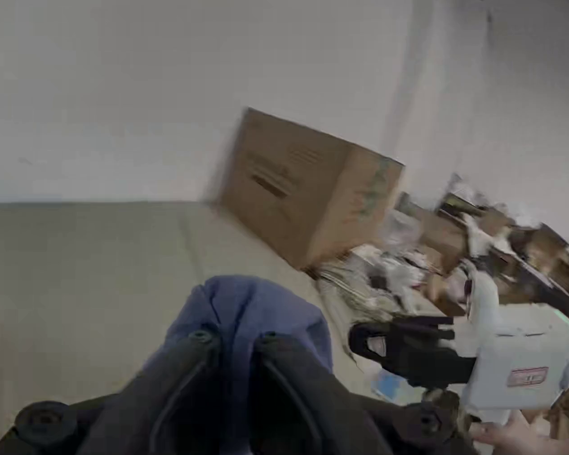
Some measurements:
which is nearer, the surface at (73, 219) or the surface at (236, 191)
the surface at (73, 219)
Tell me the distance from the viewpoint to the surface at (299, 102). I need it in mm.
about 1277 millimeters
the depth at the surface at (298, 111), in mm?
about 1308 millimeters
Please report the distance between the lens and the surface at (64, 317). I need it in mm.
about 380 millimeters
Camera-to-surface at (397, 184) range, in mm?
about 1187 millimeters
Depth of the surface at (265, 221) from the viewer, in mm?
about 1043 millimeters
